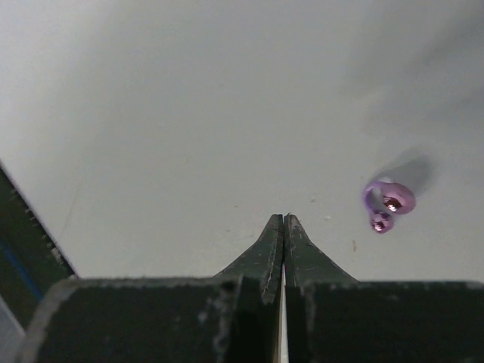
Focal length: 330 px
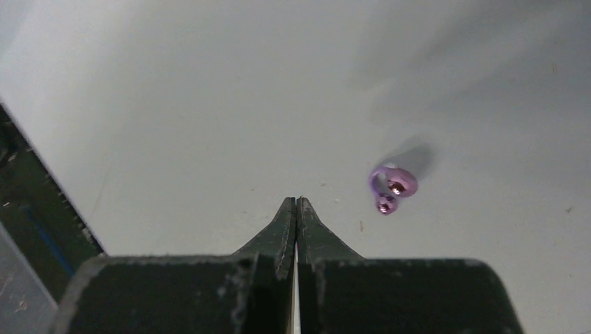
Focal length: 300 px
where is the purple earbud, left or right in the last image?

Right.

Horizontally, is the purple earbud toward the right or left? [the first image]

Right.

